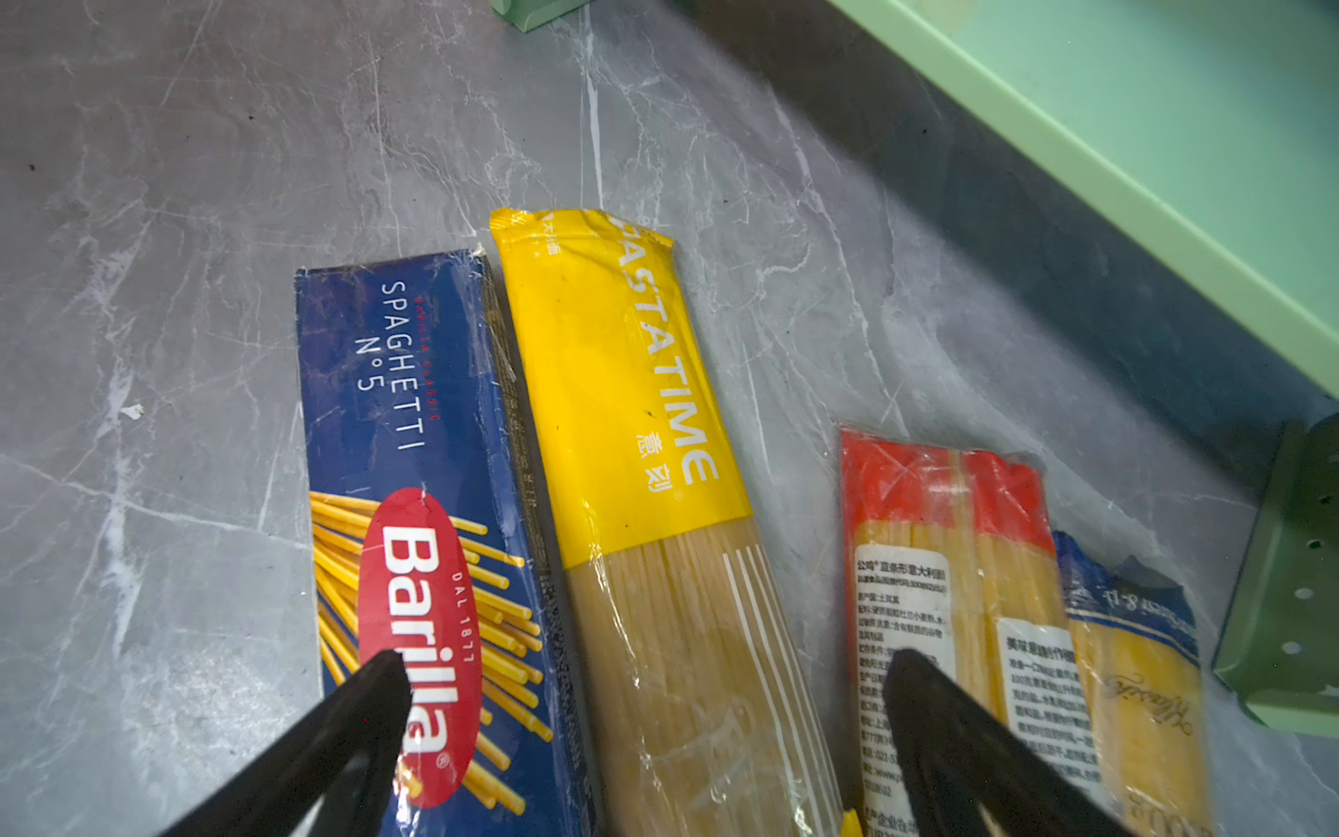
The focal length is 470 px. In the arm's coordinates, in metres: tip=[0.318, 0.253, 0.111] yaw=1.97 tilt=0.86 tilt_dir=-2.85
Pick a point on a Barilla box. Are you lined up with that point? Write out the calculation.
Barilla box: at (420, 434)
Where the gripper would land if lowered straight down: (619, 647)
Gap right in the picture ≈ -0.073 m
Gap up in the picture ≈ 0.064 m
Picture right, in the arm's axes = (cos(yaw), sin(yaw)) = (cos(1.97), sin(1.97)) = (-0.389, 0.921)
Picture up, in the arm's axes = (-sin(yaw), cos(yaw)) = (-0.921, -0.389)
Move = gap right × picture right + gap up × picture up = -0.073 × (-0.389, 0.921) + 0.064 × (-0.921, -0.389) = (-0.031, -0.092) m
New position = tip + move = (0.318, 0.253) + (-0.031, -0.092) = (0.287, 0.161) m
Distance to move = √((-0.031)² + (-0.092)²) = 0.097 m
Lined up (within 0.02 m)? 0.097 ≥ 0.02, so no
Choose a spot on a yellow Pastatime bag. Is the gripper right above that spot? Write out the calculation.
Yellow Pastatime bag: at (615, 378)
Where the gripper would land if lowered straight down: (619, 647)
Gap right in the picture ≈ -0.005 m
Gap up in the picture ≈ 0.092 m
Picture right, in the arm's axes = (cos(yaw), sin(yaw)) = (cos(1.97), sin(1.97)) = (-0.389, 0.921)
Picture up, in the arm's axes = (-sin(yaw), cos(yaw)) = (-0.921, -0.389)
Move = gap right × picture right + gap up × picture up = -0.005 × (-0.389, 0.921) + 0.092 × (-0.921, -0.389) = (-0.083, -0.040) m
New position = tip + move = (0.318, 0.253) + (-0.083, -0.040) = (0.235, 0.213) m
Distance to move = √((-0.083)² + (-0.040)²) = 0.092 m
Lined up (within 0.02 m)? 0.092 ≥ 0.02, so no
